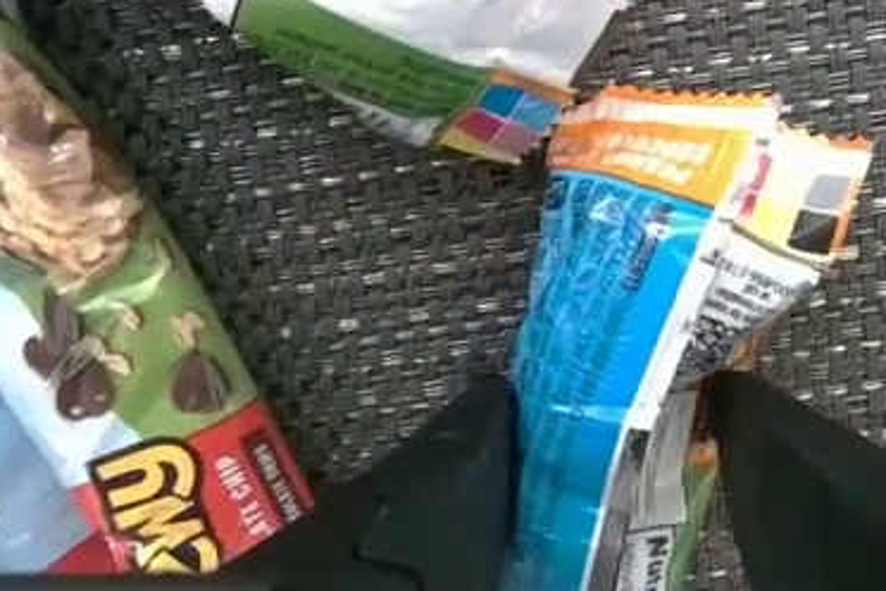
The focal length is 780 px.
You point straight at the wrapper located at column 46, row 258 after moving 0.072 meters to the left and 0.026 meters up.
